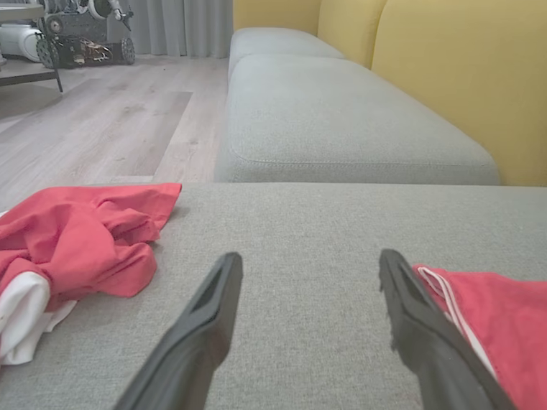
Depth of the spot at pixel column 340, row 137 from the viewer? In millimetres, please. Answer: about 678 mm
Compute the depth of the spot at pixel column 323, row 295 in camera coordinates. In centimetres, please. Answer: about 27.3 cm
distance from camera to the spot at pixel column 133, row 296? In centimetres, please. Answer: about 27.8 cm
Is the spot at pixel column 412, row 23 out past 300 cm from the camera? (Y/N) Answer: N
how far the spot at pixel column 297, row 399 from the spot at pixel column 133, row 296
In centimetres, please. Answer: about 15.1 cm
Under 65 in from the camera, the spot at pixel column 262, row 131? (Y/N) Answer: Y
